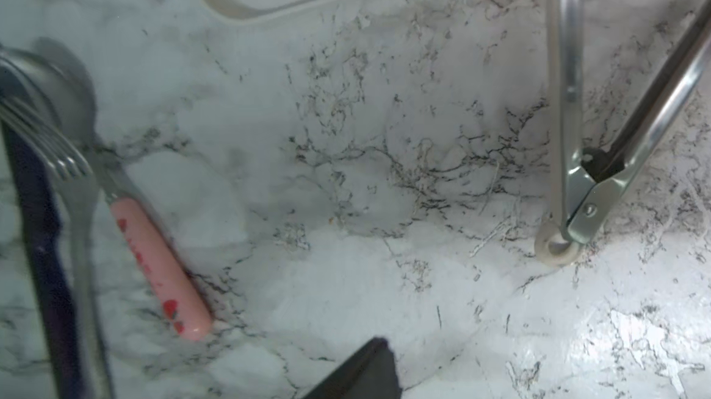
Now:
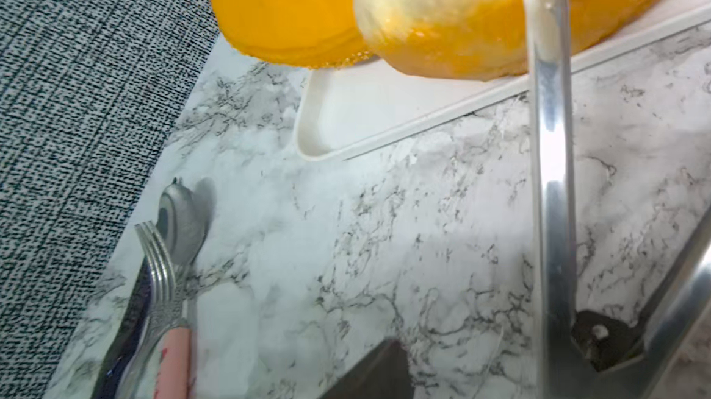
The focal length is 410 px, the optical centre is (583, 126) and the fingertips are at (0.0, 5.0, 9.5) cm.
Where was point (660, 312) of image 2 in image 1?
[634, 141]
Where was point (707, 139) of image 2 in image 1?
[651, 14]
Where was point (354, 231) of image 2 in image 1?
[316, 93]
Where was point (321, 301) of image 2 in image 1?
[302, 158]
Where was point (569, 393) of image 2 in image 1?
[578, 194]
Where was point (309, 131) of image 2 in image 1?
out of view
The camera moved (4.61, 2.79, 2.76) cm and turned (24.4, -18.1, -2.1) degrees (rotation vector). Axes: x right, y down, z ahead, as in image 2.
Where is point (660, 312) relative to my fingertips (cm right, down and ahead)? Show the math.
Same point in image 1: (634, 141)
Lens distortion: small
Without the rotation = (634, 141) rotated by (-24.4, 18.1, 2.1) degrees = (790, 349)
Disparity in x = 790 − 660 = 130 px
Pixels from centre = 790 − 583 = 207 px
Depth = (focal length × move right − pixels from centre × move ahead) ÷ disparity = (410 × 4.61 − 207 × 2.76) ÷ 130 = (1890.1 − 571.32) ÷ 130 = 1318.78 ÷ 130 = 10.1 cm
Right of the camera ≈ 1.9 cm
Down from the camera ≈ 4.3 cm
Offset = (right, down, depth) − fingertips = (1.9, 4.3, 10.1) − (0.0, 5.0, 9.5) = (1.9, -0.7, 0.6) cm
Between the fingers? maybe
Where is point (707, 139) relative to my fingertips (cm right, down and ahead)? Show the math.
Same point in image 1: (651, 14)
Lens distortion: small
Without the rotation = (651, 14) rotated by (-24.4, 18.1, 2.1) degrees = (796, 196)
Disparity in x = 796 − 707 = 89 px
Pixels from centre = 796 − 583 = 213 px
Depth = (focal length × move right − pixels from centre × move ahead) ÷ disparity = (410 × 4.61 − 213 × 2.76) ÷ 89 = (1890.1 − 587.88) ÷ 89 = 1302.22 ÷ 89 = 14.6 cm
Right of the camera = (x − centre x) × depth ÷ focal length = (707 − 583) × 14.6 ÷ 410 = 4.4 cm
Down from the camera = (y − centre y) × depth ÷ focal length = (139 − 126) × 14.6 ÷ 410 = 0.5 cm
Offset = (right, down, depth) − fingertips = (4.4, 0.5, 14.6) − (0.0, 5.0, 9.5) = (4.4, -4.5, 5.1) cm
Between the fingers? no
